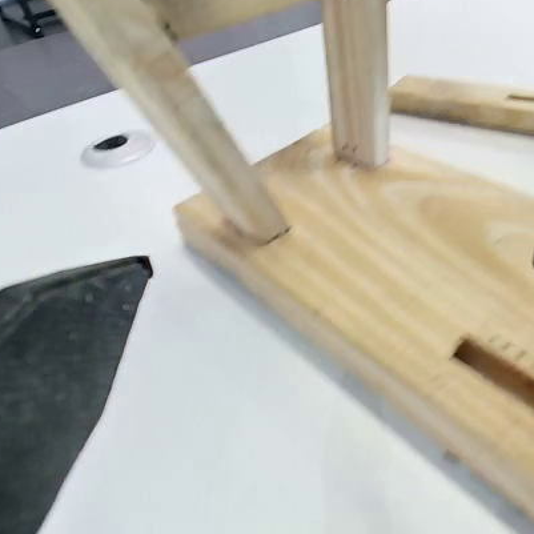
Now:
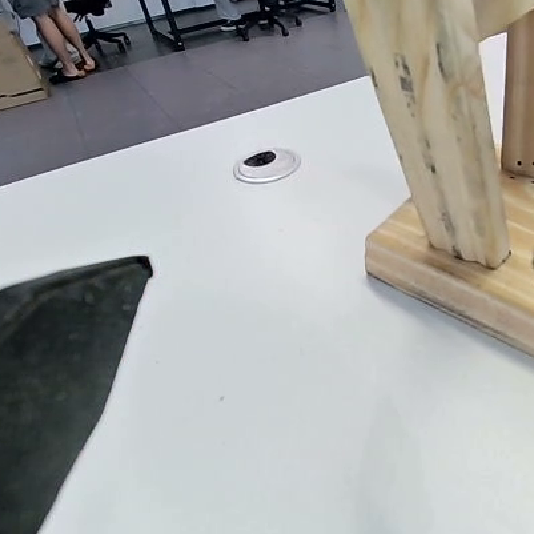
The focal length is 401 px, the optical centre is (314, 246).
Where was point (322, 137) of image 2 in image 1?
hidden
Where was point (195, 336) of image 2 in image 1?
hidden
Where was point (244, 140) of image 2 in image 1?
[94, 126]
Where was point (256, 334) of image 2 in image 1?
hidden
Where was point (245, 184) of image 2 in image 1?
[96, 171]
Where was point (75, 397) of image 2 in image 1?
on the gripper
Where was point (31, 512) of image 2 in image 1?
on the gripper
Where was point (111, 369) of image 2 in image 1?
on the gripper
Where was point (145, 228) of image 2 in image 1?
out of view
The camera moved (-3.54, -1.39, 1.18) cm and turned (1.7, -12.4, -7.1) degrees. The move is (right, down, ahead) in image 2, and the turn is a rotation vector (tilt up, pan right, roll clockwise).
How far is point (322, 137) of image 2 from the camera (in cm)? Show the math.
In image 1: hidden, so can't triangulate
Depth ~ 39.8 cm
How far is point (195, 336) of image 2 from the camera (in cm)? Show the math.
In image 1: hidden, so can't triangulate
Depth ~ 22.7 cm
